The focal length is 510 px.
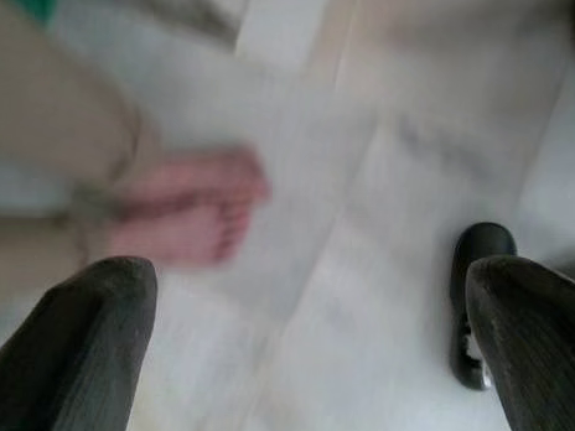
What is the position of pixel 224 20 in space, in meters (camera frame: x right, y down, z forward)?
(-0.093, -0.289, 0.755)

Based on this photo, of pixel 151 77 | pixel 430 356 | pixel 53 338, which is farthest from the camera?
pixel 151 77

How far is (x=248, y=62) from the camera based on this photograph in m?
0.731

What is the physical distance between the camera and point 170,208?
2.194 feet

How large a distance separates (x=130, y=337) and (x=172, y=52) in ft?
2.519

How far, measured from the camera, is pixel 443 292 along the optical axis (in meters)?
0.622

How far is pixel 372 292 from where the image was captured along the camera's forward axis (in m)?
0.643

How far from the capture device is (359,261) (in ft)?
2.133

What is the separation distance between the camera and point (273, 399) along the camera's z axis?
655mm

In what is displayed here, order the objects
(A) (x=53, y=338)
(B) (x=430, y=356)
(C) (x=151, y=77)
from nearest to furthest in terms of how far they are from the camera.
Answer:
(A) (x=53, y=338), (B) (x=430, y=356), (C) (x=151, y=77)

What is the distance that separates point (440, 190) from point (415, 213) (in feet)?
0.136

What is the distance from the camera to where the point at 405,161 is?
2.096 feet

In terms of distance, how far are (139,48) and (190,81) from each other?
0.123m

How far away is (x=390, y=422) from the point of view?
0.617 metres

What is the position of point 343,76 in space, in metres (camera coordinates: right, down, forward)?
(0.073, -0.181, 0.664)

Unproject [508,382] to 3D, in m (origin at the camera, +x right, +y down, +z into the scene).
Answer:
(0.038, 0.029, 0.086)

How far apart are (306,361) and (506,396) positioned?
58.5 cm

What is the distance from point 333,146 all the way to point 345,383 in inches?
12.09

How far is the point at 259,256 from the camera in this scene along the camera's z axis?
2.242ft

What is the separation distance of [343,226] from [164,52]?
40.2 cm

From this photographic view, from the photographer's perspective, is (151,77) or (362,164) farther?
(151,77)

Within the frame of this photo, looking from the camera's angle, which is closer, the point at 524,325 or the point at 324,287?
the point at 524,325
